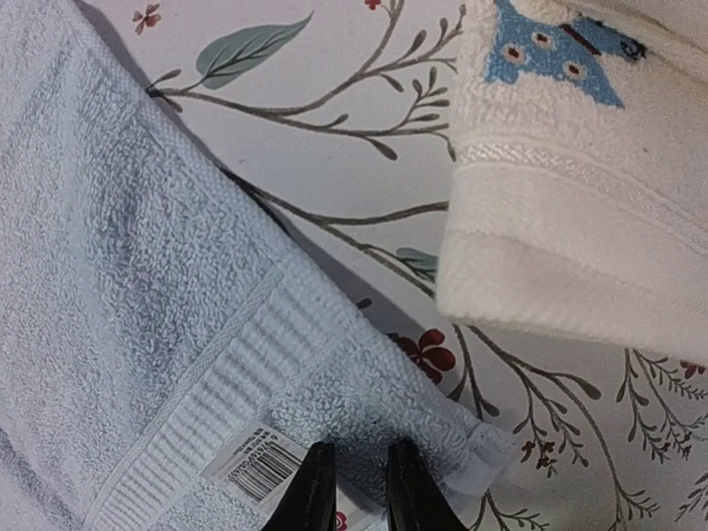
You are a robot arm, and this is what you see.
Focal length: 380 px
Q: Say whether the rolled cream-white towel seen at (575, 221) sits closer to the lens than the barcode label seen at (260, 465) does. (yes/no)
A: yes
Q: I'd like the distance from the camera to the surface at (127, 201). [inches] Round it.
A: 3 in
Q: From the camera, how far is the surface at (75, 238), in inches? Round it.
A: 4 in
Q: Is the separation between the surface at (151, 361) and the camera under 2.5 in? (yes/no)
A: no
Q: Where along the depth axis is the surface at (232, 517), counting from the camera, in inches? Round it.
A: 4 in
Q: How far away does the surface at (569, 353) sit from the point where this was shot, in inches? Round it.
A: 3 in
